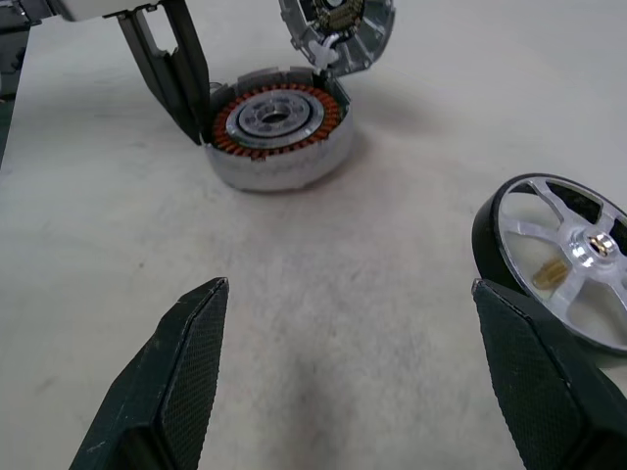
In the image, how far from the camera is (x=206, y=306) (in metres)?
0.09

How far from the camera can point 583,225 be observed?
140 millimetres

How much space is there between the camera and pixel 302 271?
0.16 meters

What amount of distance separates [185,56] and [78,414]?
161 mm

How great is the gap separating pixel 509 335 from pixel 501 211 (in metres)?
0.07

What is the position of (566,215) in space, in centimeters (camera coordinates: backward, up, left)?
(-14.3, 0.6, -9.4)

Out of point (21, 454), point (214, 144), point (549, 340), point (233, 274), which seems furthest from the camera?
point (214, 144)

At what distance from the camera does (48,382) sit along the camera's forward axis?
0.13m

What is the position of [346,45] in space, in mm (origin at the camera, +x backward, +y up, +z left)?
(-193, 94, -17)

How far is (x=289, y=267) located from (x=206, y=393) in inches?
3.28

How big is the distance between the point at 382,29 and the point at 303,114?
55mm

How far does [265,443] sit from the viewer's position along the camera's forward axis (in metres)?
0.12

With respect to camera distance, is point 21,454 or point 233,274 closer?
point 21,454

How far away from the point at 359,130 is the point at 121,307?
0.16 metres

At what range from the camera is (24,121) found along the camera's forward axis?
0.809 ft

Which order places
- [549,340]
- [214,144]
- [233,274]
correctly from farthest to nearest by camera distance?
[214,144] > [233,274] > [549,340]

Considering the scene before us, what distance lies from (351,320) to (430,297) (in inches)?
1.29

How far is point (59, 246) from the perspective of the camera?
0.17m

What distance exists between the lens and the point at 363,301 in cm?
14.9

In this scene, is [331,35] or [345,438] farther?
[331,35]

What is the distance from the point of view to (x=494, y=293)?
0.300ft

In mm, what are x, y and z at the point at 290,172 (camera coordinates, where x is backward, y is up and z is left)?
(-190, 30, 10)

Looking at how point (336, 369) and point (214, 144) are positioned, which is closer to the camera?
point (336, 369)
